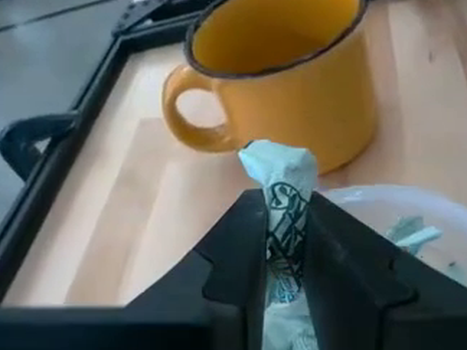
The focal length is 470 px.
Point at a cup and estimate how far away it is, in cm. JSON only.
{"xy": [276, 48], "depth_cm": 32.7}
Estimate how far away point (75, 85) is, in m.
2.354
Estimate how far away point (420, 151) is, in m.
0.287
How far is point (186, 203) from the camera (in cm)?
32.4
